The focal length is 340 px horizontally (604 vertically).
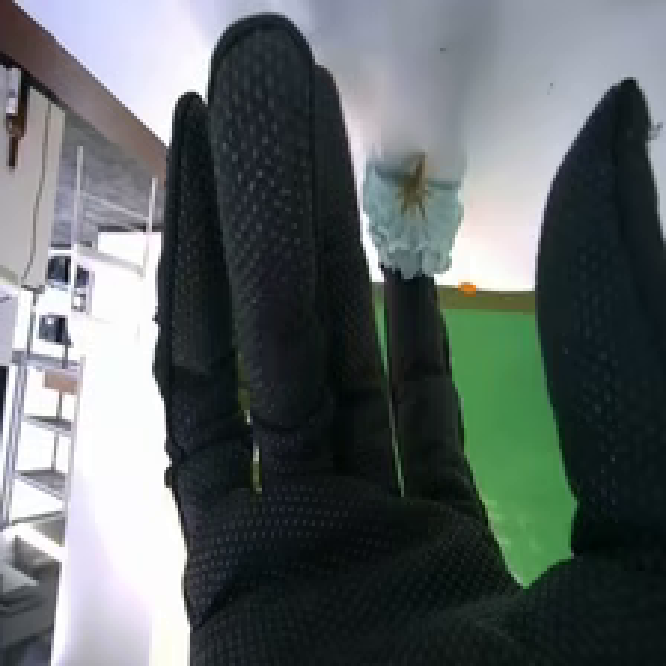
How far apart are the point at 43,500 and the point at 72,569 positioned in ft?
4.04

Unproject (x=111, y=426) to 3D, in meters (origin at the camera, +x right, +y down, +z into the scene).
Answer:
(-1.983, 0.475, 2.939)

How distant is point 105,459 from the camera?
2932 mm

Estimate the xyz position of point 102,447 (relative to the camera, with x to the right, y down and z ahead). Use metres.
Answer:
(-2.074, 0.582, 2.955)

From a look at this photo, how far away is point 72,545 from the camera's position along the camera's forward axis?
298.6 centimetres

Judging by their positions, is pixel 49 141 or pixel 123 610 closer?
pixel 49 141

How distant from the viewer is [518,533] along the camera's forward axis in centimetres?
97.4

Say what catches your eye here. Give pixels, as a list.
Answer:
- pale blue-green flower (411, 215)

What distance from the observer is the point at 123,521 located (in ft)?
9.19

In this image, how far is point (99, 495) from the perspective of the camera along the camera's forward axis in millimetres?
2920

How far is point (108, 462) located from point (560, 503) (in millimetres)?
3307

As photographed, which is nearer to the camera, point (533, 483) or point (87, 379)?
point (533, 483)

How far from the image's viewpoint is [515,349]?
1.01 m

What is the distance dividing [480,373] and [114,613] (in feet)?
10.22

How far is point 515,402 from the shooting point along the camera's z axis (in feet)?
3.29

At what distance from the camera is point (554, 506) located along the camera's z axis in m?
0.95

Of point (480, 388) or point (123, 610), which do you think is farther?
point (123, 610)

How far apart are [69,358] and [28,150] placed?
8.421ft
